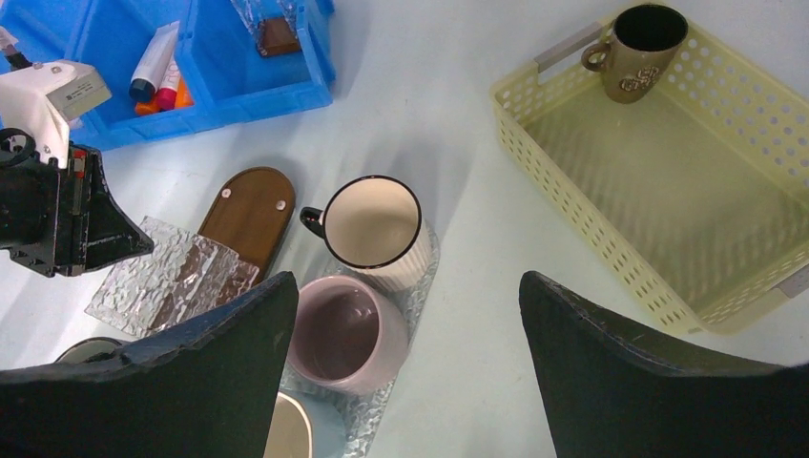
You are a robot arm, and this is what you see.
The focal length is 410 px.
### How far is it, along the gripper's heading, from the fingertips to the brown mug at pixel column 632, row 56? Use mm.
303 millimeters

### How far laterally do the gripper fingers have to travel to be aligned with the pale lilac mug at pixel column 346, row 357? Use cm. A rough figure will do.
left: 6 centimeters

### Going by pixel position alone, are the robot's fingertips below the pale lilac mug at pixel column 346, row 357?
no

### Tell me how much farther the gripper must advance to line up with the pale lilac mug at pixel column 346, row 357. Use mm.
77 millimeters

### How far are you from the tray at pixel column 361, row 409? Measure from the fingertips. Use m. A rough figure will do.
0.29 meters

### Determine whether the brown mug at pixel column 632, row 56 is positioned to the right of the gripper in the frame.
yes

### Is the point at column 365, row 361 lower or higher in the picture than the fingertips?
lower

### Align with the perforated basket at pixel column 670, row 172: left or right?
right

